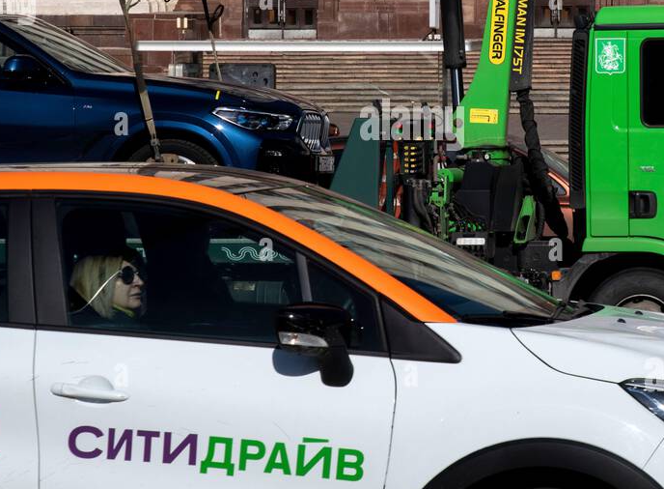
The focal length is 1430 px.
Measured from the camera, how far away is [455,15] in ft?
32.8

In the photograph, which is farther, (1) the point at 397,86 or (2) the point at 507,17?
(1) the point at 397,86

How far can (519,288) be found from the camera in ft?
17.9

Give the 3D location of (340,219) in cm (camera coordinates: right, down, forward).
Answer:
(3, -9, 519)

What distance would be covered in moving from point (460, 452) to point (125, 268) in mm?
1298

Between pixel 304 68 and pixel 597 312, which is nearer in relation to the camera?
pixel 597 312

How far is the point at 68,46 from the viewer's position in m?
10.7

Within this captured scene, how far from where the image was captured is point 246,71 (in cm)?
1647

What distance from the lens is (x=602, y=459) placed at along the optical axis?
4.34m

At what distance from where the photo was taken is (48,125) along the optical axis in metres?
9.80

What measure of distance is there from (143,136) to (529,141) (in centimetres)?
268

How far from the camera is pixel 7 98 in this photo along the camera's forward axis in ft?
32.3

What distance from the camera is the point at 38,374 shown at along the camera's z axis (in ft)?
15.2

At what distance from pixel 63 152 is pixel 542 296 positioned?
16.8 feet

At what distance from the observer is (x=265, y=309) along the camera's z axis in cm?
471

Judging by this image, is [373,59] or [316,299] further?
[373,59]

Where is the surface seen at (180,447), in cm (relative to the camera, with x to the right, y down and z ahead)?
(-47, 63, 453)

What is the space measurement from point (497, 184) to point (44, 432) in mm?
5485

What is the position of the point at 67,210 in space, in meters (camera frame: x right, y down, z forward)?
(-0.89, -0.12, 4.85)

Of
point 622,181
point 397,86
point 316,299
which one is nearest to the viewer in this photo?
point 316,299

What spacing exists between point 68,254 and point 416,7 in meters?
27.5

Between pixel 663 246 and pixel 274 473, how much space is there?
5.50 m

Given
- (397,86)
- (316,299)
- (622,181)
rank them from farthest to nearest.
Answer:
(397,86)
(622,181)
(316,299)
